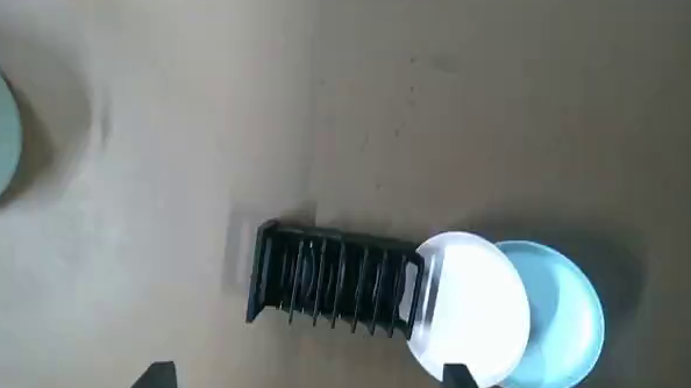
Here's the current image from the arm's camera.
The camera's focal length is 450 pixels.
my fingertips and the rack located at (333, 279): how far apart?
approx. 435 mm
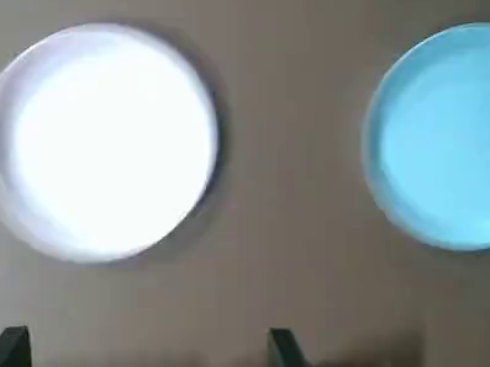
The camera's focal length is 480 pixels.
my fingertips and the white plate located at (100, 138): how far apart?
approx. 267 mm
